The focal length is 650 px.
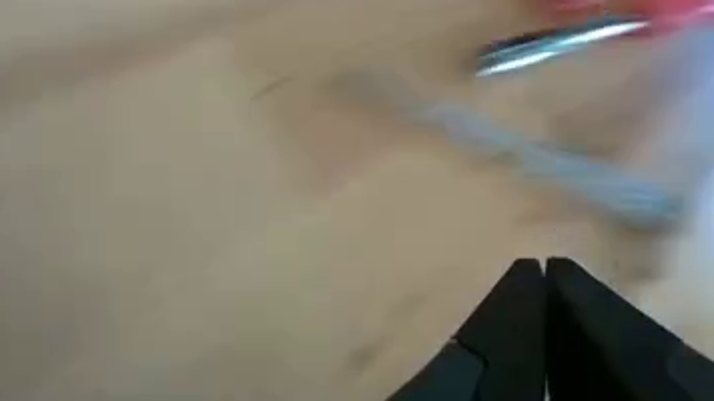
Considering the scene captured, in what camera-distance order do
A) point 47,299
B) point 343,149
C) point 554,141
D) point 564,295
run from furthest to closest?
point 554,141, point 343,149, point 47,299, point 564,295

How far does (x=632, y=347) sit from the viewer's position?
6.9 centimetres

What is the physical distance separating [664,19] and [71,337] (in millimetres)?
245

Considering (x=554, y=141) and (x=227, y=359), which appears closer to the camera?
(x=227, y=359)

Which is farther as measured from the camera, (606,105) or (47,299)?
(606,105)

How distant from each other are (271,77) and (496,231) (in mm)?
78

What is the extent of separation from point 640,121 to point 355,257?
14.1 cm

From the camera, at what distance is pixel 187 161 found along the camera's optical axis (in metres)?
0.146

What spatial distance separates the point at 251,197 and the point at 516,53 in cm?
10.5

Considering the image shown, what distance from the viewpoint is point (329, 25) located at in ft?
0.561

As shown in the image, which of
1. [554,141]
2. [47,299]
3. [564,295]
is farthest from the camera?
[554,141]

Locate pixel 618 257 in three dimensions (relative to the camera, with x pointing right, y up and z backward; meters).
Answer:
(0.091, -0.020, -0.215)

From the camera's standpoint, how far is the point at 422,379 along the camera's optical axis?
66 mm

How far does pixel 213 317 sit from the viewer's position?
142 mm

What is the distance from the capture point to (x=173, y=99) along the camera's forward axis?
0.480 feet

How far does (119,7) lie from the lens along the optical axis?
144mm

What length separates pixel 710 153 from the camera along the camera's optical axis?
0.262 meters

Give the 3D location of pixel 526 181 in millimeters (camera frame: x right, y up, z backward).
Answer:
(53, 6, -199)

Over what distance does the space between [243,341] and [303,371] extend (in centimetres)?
1.6

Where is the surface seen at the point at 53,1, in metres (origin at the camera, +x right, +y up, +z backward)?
(-0.059, 0.040, -0.138)

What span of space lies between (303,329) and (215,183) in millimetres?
38

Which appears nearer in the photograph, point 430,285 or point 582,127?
point 430,285

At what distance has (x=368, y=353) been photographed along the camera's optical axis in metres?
0.159
